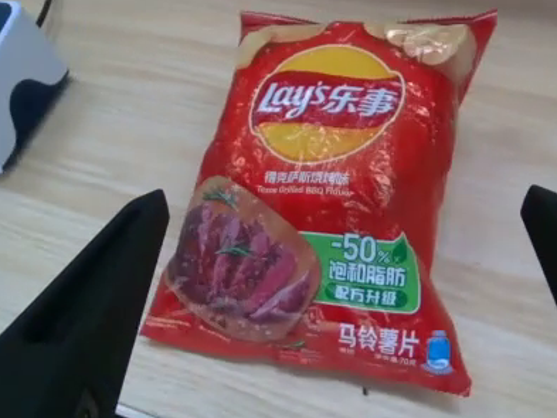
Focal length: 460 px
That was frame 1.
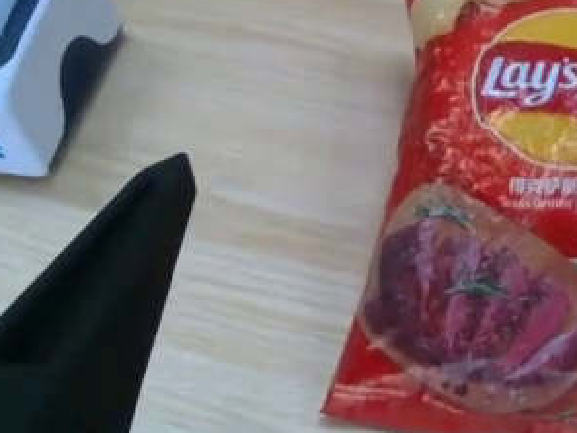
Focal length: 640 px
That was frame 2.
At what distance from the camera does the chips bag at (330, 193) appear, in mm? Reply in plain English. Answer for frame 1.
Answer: Relative to the camera, the chips bag at (330, 193) sits at a depth of 235 millimetres.
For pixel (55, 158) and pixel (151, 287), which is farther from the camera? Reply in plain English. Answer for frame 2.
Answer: Of the pair pixel (55, 158) and pixel (151, 287), the one farther out is pixel (55, 158).
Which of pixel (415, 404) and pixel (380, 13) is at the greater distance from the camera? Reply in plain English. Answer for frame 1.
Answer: Of pixel (415, 404) and pixel (380, 13), the one with the larger depth is pixel (380, 13).
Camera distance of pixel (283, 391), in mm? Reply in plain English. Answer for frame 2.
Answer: The distance between the lens and pixel (283, 391) is 284 millimetres.
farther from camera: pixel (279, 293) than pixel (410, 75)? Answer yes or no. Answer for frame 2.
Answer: no
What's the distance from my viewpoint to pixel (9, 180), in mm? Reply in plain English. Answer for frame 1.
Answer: Measured from the camera, pixel (9, 180) is 373 millimetres away.
